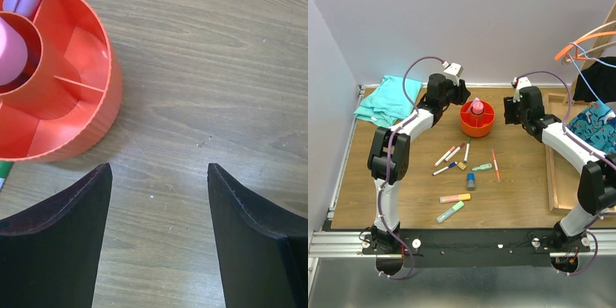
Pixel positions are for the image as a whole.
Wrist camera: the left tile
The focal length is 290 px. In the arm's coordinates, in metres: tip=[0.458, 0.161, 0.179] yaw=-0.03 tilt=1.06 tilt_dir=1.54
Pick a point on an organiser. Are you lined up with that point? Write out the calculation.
Organiser: pixel (90, 120)
Going straight down, the gripper lands at: (163, 179)
Offset right in the image: about -0.052 m
Offset up in the image: about 0.040 m
Image right, in the arm's axes = (cos(yaw), sin(yaw)) = (cos(-0.03), sin(-0.03)) = (1.000, -0.030)
Image up, in the arm's axes = (-sin(yaw), cos(yaw)) = (0.030, 1.000)
Move = offset right * image right + offset up * image up = -0.052 * (1.000, -0.030) + 0.040 * (0.030, 1.000) = (-0.051, 0.042) m
Target = tip + move = (0.458, 0.161) + (-0.051, 0.042) = (0.407, 0.203) m
Distance to move = sqrt((-0.051)^2 + 0.042^2) = 0.066 m
Lined up (within 0.02 m)? 0.066 >= 0.02, so no
